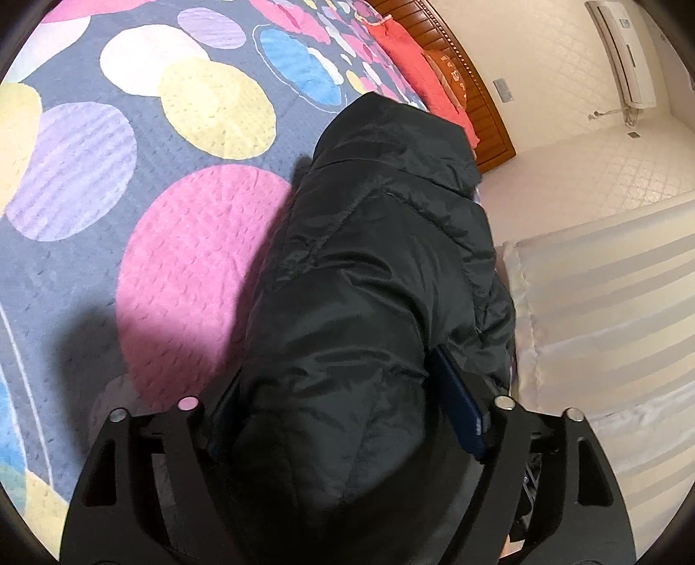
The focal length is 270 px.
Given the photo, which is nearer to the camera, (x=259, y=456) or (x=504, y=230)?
(x=259, y=456)

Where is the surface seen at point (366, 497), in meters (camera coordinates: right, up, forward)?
(0.006, -0.071, 0.067)

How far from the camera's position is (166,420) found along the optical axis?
0.06 meters

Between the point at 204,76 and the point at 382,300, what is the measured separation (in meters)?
0.19

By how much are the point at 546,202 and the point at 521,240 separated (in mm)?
357

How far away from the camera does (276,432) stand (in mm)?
72

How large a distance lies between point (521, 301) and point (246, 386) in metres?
1.05

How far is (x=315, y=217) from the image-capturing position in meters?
0.11

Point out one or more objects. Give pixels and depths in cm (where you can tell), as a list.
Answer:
- pale curtain (608, 304)
- bed (87, 270)
- headboard (473, 82): 115.4 cm

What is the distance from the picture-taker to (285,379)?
0.08 m

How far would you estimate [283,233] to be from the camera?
4.71 inches

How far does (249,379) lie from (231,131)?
15.3cm

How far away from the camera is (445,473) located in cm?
8.0

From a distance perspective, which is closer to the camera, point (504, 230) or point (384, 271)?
point (384, 271)

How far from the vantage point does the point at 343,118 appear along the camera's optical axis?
149mm

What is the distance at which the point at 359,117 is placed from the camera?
14.1 cm

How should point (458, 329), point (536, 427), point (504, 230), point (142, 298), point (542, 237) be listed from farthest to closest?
point (504, 230) > point (542, 237) > point (458, 329) > point (142, 298) > point (536, 427)

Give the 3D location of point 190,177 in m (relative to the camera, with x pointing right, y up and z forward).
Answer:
(-0.084, 0.055, 0.117)
